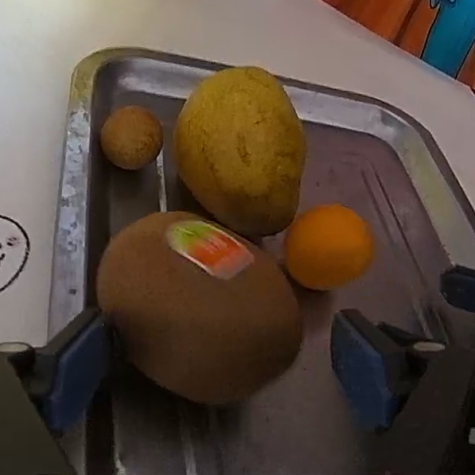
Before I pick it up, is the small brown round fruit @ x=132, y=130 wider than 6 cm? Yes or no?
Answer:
no
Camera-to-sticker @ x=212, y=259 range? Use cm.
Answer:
15.0 cm from the camera.
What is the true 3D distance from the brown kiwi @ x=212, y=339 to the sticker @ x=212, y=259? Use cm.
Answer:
Somewhere around 2.1 cm.
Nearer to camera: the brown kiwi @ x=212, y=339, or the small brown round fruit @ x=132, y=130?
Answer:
The nearer one is the brown kiwi.
